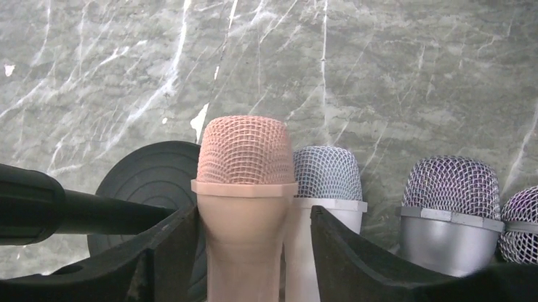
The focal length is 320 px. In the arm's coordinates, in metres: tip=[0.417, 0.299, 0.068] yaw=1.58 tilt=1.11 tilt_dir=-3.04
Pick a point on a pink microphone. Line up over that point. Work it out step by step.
Pink microphone: pixel (245, 189)
Going straight down, the gripper lands at: (253, 212)
Gap right in the image ≈ 0.002 m
Gap up in the image ≈ 0.007 m
Image right, in the arm's axes = (cos(yaw), sin(yaw)) = (cos(1.58), sin(1.58)) = (-0.009, 1.000)
Image up, in the arm's axes = (-sin(yaw), cos(yaw)) = (-1.000, -0.009)
Move = gap right × image right + gap up × image up = 0.002 × (-0.009, 1.000) + 0.007 × (-1.000, -0.009) = (-0.007, 0.002) m
Target = tip + move = (0.417, 0.299) + (-0.007, 0.002) = (0.410, 0.301) m
Distance to move = √((-0.007)² + 0.002²) = 0.007 m
Lined up already (within 0.02 m)? 0.007 < 0.02, so yes
